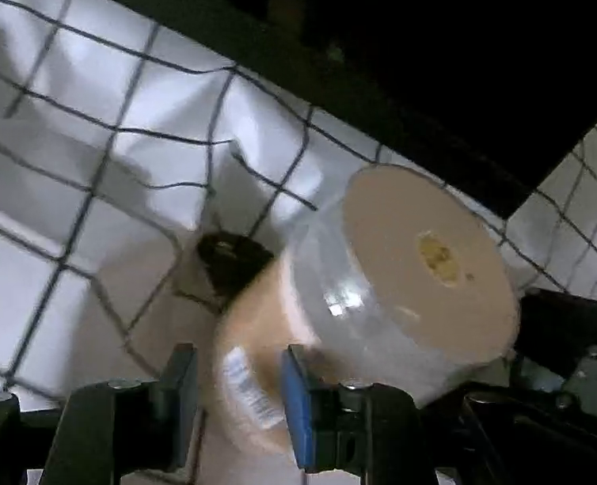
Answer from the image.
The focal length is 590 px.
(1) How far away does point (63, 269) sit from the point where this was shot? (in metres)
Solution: 0.166 m
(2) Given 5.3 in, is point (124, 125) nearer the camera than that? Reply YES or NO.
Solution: NO
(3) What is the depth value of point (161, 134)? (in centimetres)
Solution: 26.3 cm
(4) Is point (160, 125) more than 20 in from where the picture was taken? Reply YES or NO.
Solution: NO
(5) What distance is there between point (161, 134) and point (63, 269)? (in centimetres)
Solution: 11.3 cm
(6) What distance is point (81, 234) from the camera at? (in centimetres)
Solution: 17.9 cm
